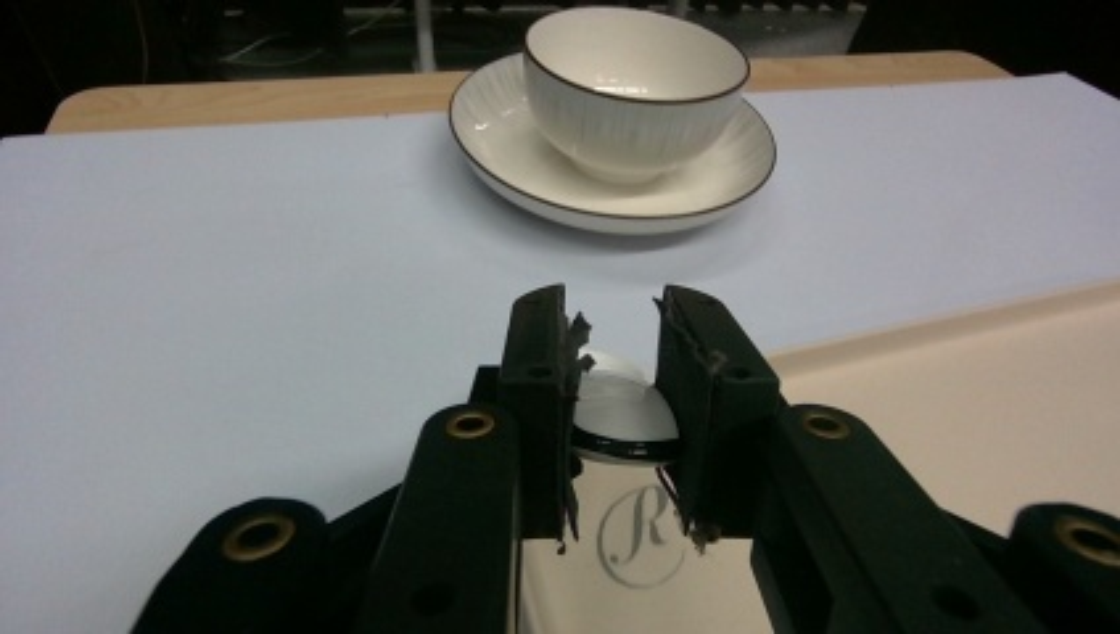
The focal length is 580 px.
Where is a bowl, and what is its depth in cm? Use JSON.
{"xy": [635, 77], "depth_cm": 33.4}
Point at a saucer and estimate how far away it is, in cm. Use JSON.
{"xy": [526, 165], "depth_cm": 32.2}
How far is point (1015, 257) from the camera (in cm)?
32.3
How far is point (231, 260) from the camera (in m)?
0.264
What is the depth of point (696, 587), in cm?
18.3
